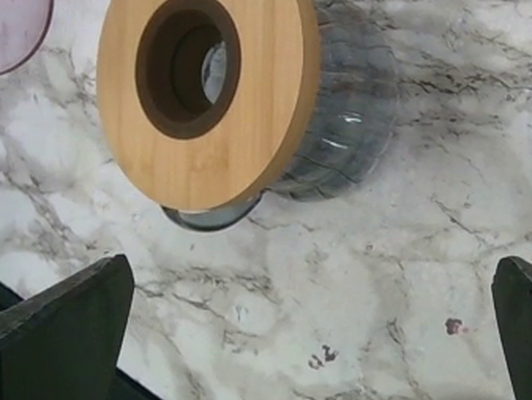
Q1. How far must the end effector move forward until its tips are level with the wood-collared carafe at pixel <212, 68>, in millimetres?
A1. About 140 millimetres.

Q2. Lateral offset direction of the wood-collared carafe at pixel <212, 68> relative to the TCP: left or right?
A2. Looks like left.

